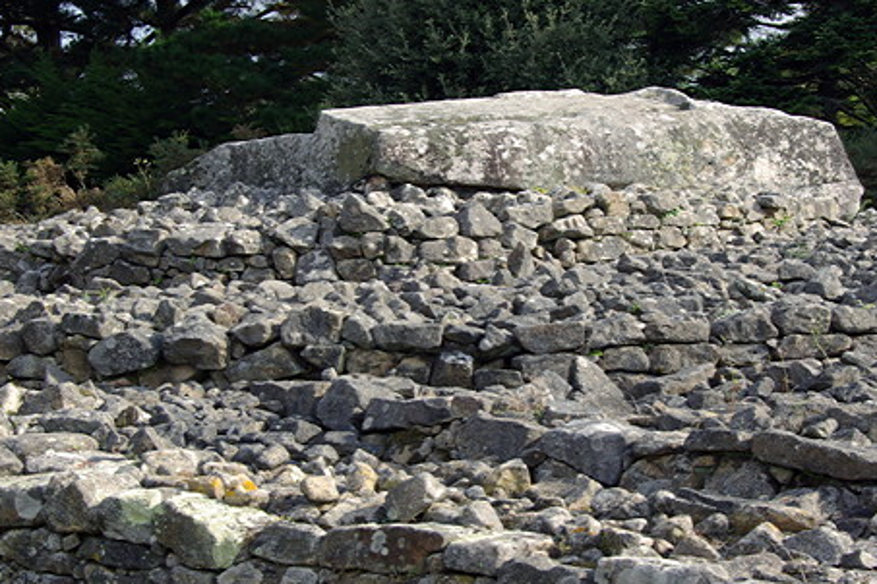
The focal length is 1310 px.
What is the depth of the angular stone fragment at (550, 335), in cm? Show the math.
Edges: (516, 339), (586, 333)
Physical size ~ 29.4 cm
Size in pixels = sqrt((586 - 516)**2 + (339 - 333)**2) = 70 px
Distance = focal length * physical size / size in pixels = 1310 * 29.4 / 70 = 550.2 cm
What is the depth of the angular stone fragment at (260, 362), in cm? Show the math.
Edges: (224, 372), (303, 365)
Physical size ~ 34.0 cm
Size in pixels = sqrt((303 - 224)**2 + (372 - 365)**2) = 79 px
Distance = focal length * physical size / size in pixels = 1310 * 34.0 / 79 = 563.8 cm
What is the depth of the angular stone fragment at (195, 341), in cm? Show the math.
Edges: (160, 345), (229, 345)
Physical size ~ 30.2 cm
Size in pixels = 229 - 160 = 69 px
Distance = focal length * physical size / size in pixels = 1310 * 30.2 / 69 = 573.4 cm
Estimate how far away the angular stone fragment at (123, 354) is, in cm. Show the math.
Edges: (88, 362), (158, 345)
Physical size ~ 32.0 cm
Size in pixels = sqrt((158 - 88)**2 + (362 - 345)**2) = 72 px
Distance = focal length * physical size / size in pixels = 1310 * 32.0 / 72 = 582.2 cm
